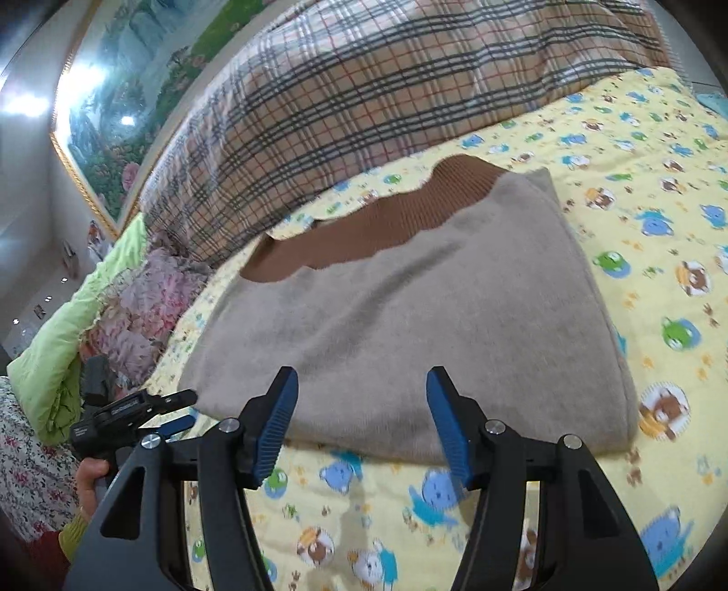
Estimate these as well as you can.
Estimate the camera's range to the surface at 475,253. Report lengths in inches. -> approximately 7.8 inches
What's the camera's distance to the surface at 162,226, in inches? -> approximately 25.4 inches
Which sits in front relative to the camera, the surface at 220,357 or the surface at 204,279? -> the surface at 220,357
is the surface at 354,333 closer than 13 inches to the camera -> yes
What depth would a depth sensor at the camera report for the surface at 507,172, in inches? -> approximately 8.5 inches
Range to the surface at 339,493, in inches? -> approximately 6.0 inches
Kindly provide the distance between the surface at 204,279 and the surface at 507,172. Report lengths in inches. -> approximately 29.4 inches
Determine the distance from the surface at 162,226 to the surface at 475,253. Report lengths in inches. -> approximately 32.3 inches
